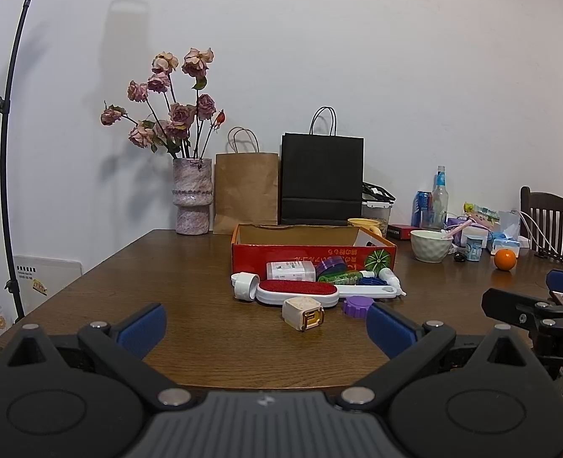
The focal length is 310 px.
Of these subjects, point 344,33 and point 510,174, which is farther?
point 510,174

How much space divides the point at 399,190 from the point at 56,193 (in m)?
1.325

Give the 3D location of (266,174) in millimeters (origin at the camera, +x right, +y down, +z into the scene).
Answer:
(-46, -174, 984)

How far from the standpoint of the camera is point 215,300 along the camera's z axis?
0.494 metres

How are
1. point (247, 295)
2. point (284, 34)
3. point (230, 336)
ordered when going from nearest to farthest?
point (230, 336) → point (247, 295) → point (284, 34)

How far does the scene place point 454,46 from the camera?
982mm

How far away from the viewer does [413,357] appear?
0.076 metres

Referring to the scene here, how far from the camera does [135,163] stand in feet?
3.331

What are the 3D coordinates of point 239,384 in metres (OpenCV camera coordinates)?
(-0.042, 0.159, 0.291)

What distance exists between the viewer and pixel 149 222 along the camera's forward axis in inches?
41.65

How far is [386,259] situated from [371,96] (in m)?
0.675

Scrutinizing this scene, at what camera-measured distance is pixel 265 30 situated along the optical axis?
950mm

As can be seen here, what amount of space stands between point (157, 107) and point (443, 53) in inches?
43.96

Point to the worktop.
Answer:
(194, 284)

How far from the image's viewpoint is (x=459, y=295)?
53.5 centimetres

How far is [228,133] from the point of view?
1.015m

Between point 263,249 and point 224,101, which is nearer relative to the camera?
point 263,249

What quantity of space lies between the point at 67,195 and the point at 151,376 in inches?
49.39
